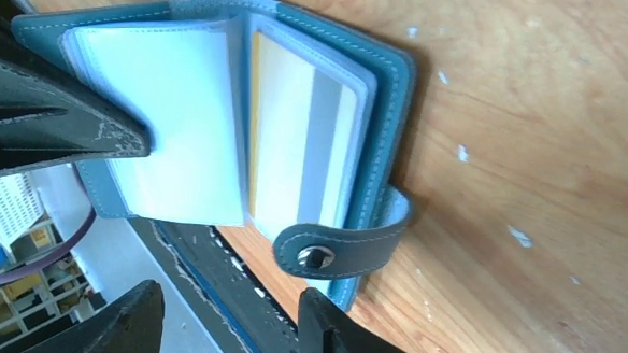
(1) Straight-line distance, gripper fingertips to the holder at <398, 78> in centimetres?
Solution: The fingertips are 8.1 centimetres from the holder at <398, 78>.
